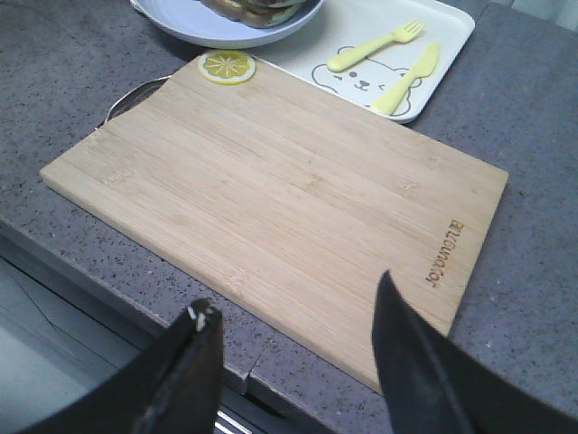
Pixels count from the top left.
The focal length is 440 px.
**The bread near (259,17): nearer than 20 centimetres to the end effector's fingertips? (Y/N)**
N

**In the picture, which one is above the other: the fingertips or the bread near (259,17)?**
the bread near (259,17)

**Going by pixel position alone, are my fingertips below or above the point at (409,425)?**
above

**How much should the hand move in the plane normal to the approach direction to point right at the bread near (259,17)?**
3.6 centimetres to the left, 9.3 centimetres up

